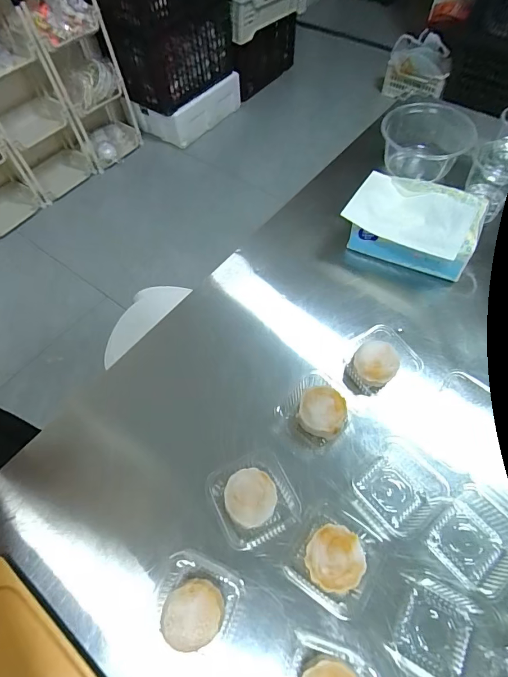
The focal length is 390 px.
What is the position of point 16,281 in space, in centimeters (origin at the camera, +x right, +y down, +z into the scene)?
(-98.1, -23.6, 162.7)

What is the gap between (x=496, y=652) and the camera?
0.28 metres

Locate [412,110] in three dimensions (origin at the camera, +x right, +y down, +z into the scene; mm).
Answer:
(217, -313, 540)

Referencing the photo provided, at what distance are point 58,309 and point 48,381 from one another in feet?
1.02

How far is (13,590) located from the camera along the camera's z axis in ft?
1.01

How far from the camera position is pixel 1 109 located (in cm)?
179.6

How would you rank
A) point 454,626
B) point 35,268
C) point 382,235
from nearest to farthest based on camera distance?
point 454,626, point 382,235, point 35,268

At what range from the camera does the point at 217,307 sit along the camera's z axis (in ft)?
5.19

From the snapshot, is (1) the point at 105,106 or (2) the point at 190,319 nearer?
(2) the point at 190,319

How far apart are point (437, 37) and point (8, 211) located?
2.17 m

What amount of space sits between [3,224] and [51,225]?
21.5 cm

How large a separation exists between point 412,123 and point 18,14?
1.54 meters

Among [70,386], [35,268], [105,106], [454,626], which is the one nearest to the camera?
[454,626]

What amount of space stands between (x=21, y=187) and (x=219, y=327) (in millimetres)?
1110

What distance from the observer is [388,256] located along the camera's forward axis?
0.47 metres

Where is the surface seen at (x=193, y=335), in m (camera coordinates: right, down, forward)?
(-0.246, -0.012, 1.591)

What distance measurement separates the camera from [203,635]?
271 mm

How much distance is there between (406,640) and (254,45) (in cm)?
234.7

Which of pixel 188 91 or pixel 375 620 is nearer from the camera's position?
pixel 375 620

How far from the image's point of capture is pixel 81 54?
1.67m

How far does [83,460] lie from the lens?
60.5 centimetres

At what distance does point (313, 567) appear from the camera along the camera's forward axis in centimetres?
29.0

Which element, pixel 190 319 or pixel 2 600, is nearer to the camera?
pixel 2 600
